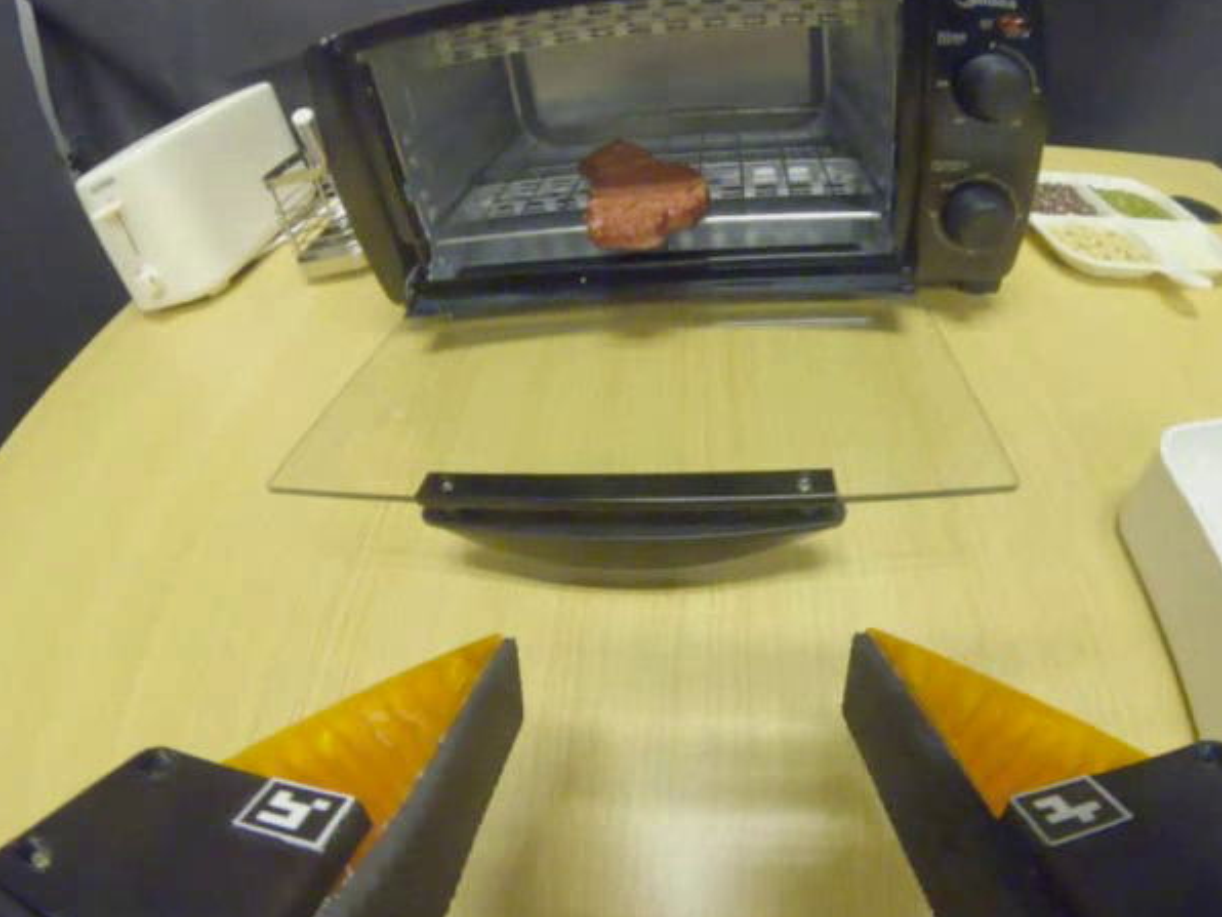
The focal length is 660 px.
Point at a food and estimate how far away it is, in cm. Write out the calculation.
Location: (644, 193)
Opposite edges: (589, 198), (706, 188)
Size in the image = √((706 - 589)² + (198 - 188)²) = 117 px
Actual size ≈ 6.0 cm
Depth = focal length × actual size / size in the image = 660 × 6.0 / 117 = 33.8 cm
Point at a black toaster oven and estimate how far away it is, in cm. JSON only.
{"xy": [845, 204], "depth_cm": 34.5}
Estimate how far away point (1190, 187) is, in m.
0.48
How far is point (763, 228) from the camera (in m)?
0.34
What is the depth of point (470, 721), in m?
0.11
